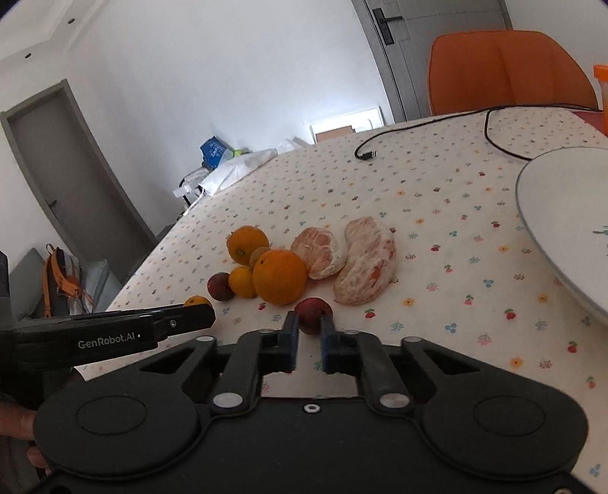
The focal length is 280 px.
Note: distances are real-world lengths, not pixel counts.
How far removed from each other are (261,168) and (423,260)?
0.428 metres

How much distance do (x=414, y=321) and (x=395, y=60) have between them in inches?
64.62

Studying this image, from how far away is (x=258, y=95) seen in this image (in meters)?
1.645

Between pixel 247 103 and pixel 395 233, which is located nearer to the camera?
pixel 395 233

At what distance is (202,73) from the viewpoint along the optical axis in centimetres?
159.4

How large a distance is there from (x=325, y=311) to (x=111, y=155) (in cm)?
299.5

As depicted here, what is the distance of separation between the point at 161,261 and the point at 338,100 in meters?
1.558

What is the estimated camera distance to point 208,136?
1.923m

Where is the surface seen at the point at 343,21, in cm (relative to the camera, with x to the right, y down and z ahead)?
(17.7, -130.8, 122.0)

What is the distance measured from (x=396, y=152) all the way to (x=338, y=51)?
1.423 metres

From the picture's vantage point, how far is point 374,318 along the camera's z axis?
0.574ft

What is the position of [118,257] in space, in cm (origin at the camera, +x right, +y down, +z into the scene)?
(-182.8, 5.8, 222.9)

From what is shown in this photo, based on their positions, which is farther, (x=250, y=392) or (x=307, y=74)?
(x=307, y=74)

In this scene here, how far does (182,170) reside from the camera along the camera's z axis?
85.78 inches

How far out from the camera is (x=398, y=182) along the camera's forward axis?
29.6cm

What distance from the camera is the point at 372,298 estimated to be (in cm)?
18.5

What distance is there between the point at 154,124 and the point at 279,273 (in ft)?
7.894

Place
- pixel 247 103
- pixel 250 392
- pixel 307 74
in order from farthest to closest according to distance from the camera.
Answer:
1. pixel 247 103
2. pixel 307 74
3. pixel 250 392

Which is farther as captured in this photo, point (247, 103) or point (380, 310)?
point (247, 103)

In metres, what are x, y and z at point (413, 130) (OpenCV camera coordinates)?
(0.167, -0.198, 0.416)

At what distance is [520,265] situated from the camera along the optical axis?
0.154 m

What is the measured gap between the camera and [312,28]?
4.223ft

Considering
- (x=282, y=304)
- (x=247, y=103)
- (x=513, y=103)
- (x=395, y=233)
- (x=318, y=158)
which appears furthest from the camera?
(x=247, y=103)
